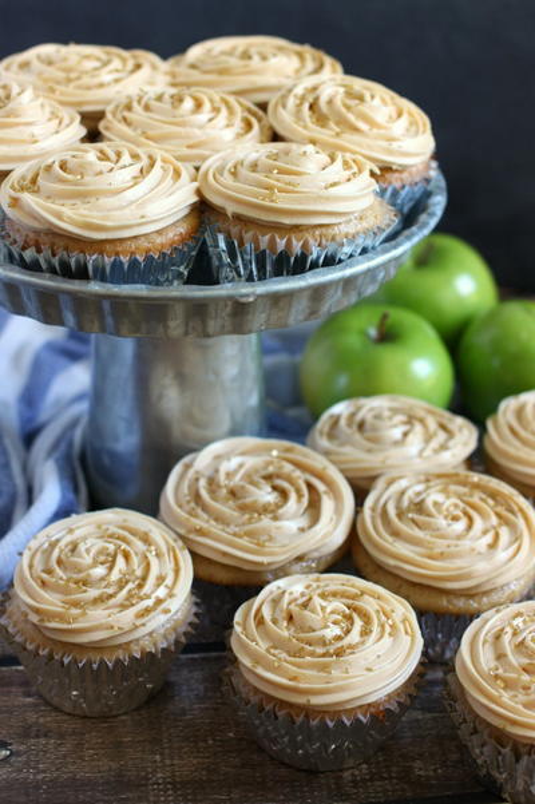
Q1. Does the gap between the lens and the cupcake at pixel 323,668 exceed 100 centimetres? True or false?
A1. False

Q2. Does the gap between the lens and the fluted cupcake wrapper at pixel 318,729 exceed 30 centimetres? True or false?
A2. True

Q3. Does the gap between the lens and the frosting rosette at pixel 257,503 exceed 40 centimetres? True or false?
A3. True

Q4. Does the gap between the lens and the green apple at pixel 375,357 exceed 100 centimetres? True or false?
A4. False

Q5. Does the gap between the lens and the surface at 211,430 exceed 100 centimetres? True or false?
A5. False

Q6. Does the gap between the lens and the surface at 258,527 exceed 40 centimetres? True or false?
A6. True

